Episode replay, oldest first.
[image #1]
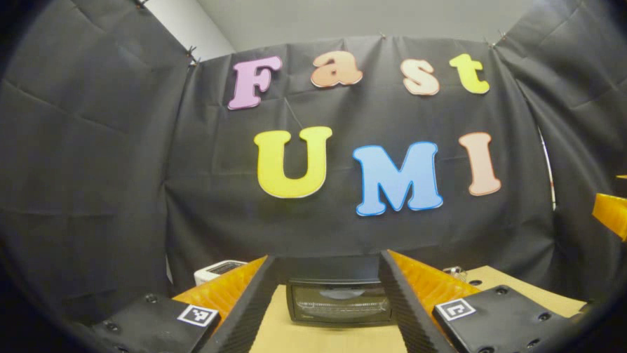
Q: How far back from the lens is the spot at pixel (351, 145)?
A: About 946 millimeters.
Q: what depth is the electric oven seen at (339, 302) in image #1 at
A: Somewhere near 535 millimeters.
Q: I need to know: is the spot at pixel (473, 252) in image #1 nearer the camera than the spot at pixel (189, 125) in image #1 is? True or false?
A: true
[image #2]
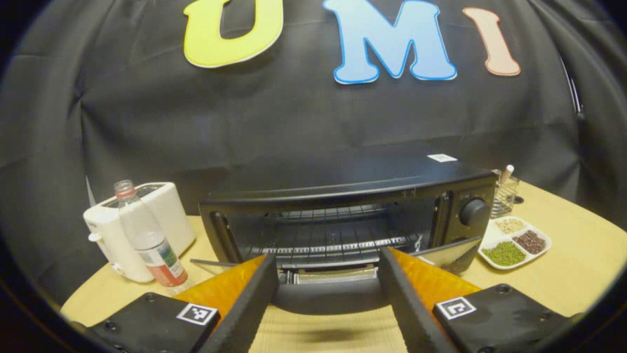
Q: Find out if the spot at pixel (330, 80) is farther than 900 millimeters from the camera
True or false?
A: false
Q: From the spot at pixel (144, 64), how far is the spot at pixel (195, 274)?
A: 697 millimeters
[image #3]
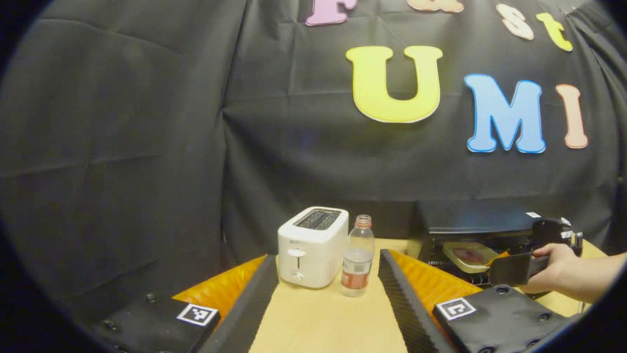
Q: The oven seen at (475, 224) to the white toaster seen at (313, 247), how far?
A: 359 millimeters
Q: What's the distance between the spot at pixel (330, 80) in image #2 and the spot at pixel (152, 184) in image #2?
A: Approximately 528 millimeters.
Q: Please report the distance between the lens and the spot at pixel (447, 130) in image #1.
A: Roughly 881 millimeters from the viewpoint.
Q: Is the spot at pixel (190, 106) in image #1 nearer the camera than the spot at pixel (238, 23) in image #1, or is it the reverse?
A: The spot at pixel (190, 106) in image #1 is in front.
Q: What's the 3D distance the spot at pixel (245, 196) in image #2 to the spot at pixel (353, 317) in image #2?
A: I get 240 millimeters.
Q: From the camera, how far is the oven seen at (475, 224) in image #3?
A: Depth: 388 millimeters.
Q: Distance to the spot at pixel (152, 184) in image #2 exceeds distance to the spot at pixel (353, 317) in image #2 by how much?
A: The spot at pixel (152, 184) in image #2 sits 181 millimeters further back.
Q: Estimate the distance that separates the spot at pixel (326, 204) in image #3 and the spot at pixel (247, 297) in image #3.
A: Estimated: 727 millimeters.
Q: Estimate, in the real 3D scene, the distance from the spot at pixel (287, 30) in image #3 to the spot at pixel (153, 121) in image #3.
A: approx 719 millimeters
